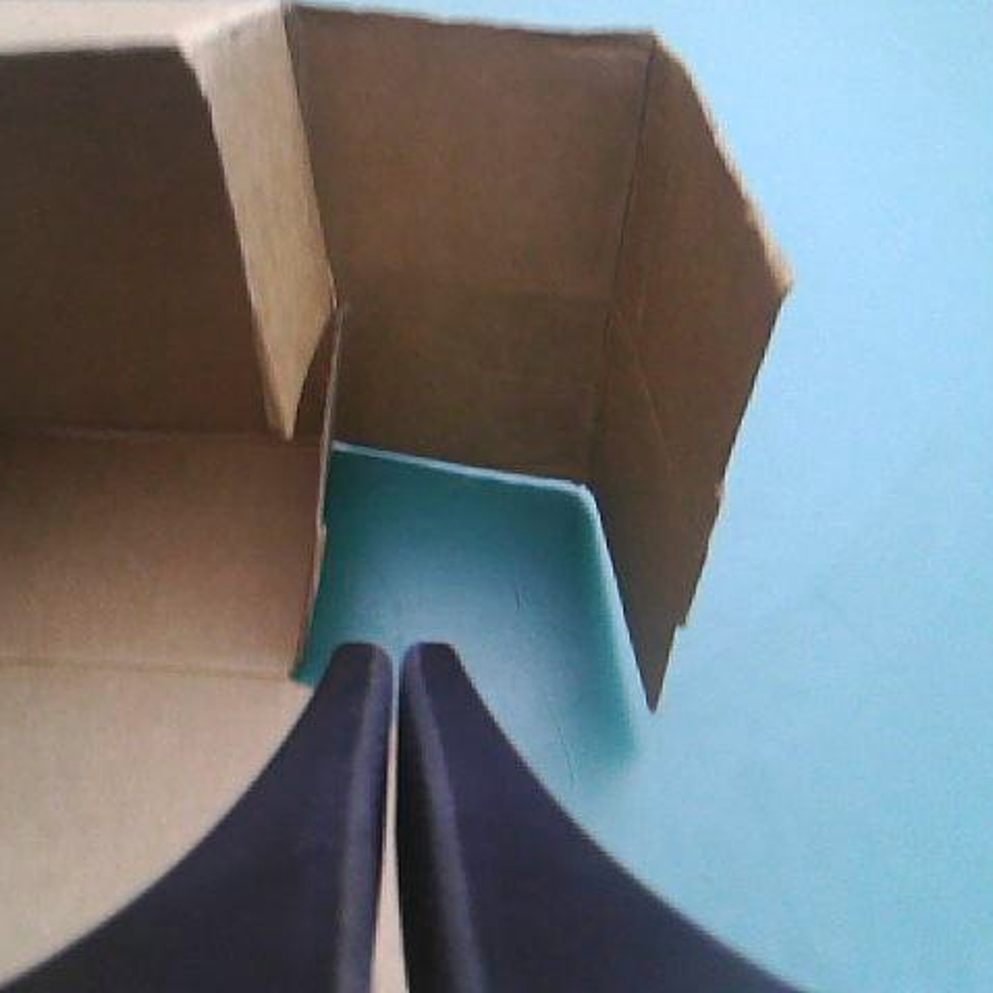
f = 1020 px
Relative to the end effector, the smooth teal-green cover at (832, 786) falls on the right.
The camera is separated from the smooth teal-green cover by 0.341 meters.
